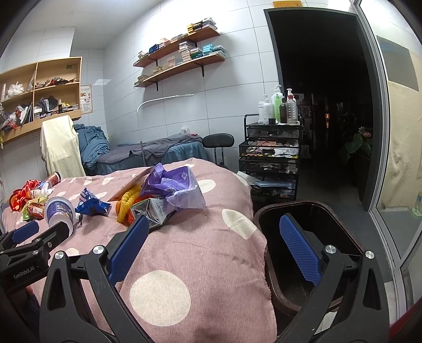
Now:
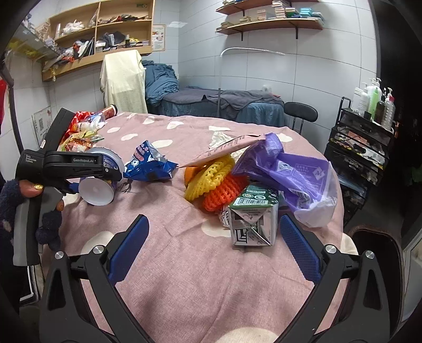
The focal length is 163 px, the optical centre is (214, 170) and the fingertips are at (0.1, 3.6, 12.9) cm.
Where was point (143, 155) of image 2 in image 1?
[85, 197]
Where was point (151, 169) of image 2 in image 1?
[92, 205]
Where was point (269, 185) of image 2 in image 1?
[160, 194]
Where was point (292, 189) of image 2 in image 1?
[166, 189]
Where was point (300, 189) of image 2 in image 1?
[170, 187]
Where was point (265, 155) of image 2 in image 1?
[153, 177]
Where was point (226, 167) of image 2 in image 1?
[136, 193]
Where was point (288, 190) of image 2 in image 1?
[165, 191]
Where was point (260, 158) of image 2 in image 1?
[151, 179]
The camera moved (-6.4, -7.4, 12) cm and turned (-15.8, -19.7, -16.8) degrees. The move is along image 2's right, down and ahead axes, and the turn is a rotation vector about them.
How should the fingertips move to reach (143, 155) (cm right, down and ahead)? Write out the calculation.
In image 1: (85, 197)
Lens distortion: noticeable, but triangulation still works here
With the camera's turn undone = (85, 197) rotated by (15.8, 19.7, 16.8) degrees = (161, 126)
Shift in y = 126 − 155 = -29 px
Pixels from centre = 126 − 170 = -44 px
Depth = (focal length × move down − pixels from centre × move ahead) ÷ shift = (163 × (-7.4) − (-44) × 12) ÷ (-29) = (-1206.2 − (-528)) ÷ (-29) = -678.2 ÷ (-29) = 23.4 cm
Right of the camera ≈ -11.1 cm
Down from the camera ≈ -2.3 cm
Offset = (right, down, depth) − fingertips = (-11.1, -2.3, 23.4) − (0.1, 3.6, 12.9) = (-11.2, -5.9, 10.5) cm
Between the fingers? no
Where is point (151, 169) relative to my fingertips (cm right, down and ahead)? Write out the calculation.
In image 1: (92, 205)
Lens distortion: noticeable, but triangulation still works here
With the camera's turn undone = (92, 205) rotated by (15.8, 19.7, 16.8) degrees = (165, 134)
Shift in y = 134 − 169 = -35 px
Pixels from centre = 134 − 170 = -36 px
Depth = (focal length × move down − pixels from centre × move ahead) ÷ shift = (163 × (-7.4) − (-36) × 12) ÷ (-35) = (-1206.2 − (-432)) ÷ (-35) = -774.2 ÷ (-35) = 22.1 cm
Right of the camera ≈ -9.0 cm
Down from the camera ≈ -0.1 cm
Offset = (right, down, depth) − fingertips = (-9.0, -0.1, 22.1) − (0.1, 3.6, 12.9) = (-9.1, -3.7, 9.2) cm
Between the fingers? no
